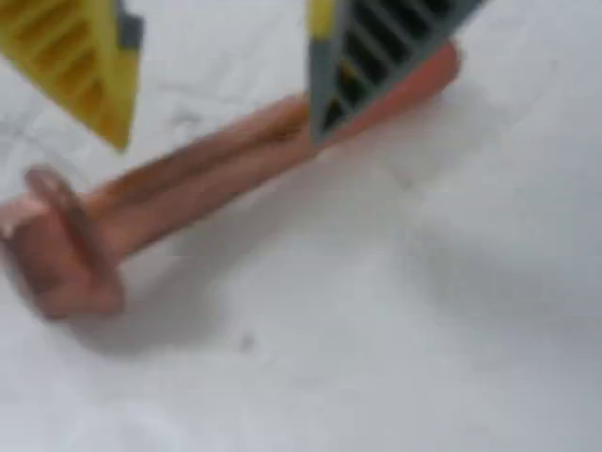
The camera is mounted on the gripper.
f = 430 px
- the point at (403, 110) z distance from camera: 5 in
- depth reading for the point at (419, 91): 5 in
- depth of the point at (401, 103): 5 in
